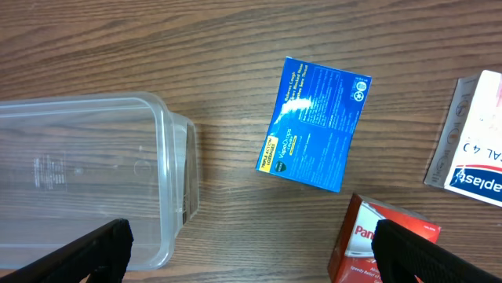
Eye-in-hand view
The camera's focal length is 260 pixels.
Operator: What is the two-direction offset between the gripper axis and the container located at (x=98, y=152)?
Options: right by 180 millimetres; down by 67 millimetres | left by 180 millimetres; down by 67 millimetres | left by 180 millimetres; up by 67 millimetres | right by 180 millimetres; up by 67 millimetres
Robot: left by 180 millimetres; down by 67 millimetres
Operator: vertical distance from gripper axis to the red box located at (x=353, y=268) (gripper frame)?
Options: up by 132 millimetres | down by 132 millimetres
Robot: down by 132 millimetres
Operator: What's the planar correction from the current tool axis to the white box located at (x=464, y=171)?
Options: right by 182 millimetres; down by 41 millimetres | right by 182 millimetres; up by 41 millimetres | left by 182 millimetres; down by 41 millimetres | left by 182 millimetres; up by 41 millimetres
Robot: right by 182 millimetres; down by 41 millimetres
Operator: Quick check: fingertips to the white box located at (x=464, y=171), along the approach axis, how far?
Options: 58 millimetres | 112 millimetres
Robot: 112 millimetres
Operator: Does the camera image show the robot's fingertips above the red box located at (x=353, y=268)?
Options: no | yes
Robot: yes
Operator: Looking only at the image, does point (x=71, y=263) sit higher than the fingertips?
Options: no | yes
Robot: no
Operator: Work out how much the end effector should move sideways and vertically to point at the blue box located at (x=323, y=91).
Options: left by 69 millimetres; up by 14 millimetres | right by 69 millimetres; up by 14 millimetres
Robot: right by 69 millimetres; up by 14 millimetres
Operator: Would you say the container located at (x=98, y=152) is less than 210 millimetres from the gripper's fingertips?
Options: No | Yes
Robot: No
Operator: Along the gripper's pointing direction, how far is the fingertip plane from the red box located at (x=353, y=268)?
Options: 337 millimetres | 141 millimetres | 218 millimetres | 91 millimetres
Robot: 91 millimetres
